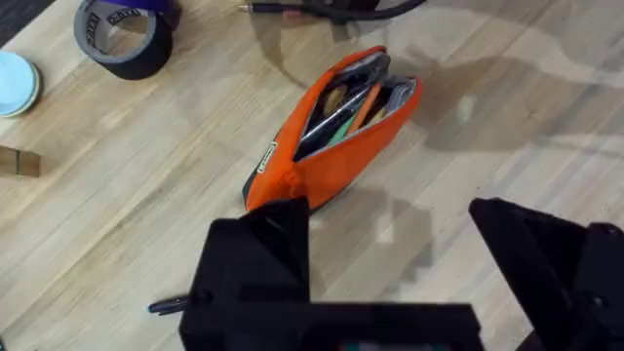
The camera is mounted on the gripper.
Quick check: how far is point (21, 274) from point (475, 58), in cm? No need to be exact. Write numbers in words. -> sixty centimetres
How far from the camera would you say point (247, 69) is, in cm? No need to be exact. Write numbers in words. -> forty-four centimetres
Find the distance between point (49, 14) and the camera. I need it in cm. No need to be exact. Write numbers in words. -> forty-five centimetres
What distance is point (263, 59) from the camera at, in cm? No need to be exact. Write numbers in words. -> forty-four centimetres
I want to know how far point (475, 58) is from the camera. I need it in cm. No need to be exact. Write numbers in words. -> forty-four centimetres
Find the distance between point (21, 274) and the camera. I need it in cm. No need to be exact. Write numbers in words. -> forty-one centimetres
I need to know: is point (144, 149) over 30 centimetres from the camera? True or false? -> true
Given 87 centimetres, is point (198, 81) nearer the camera than that? True or false? -> true
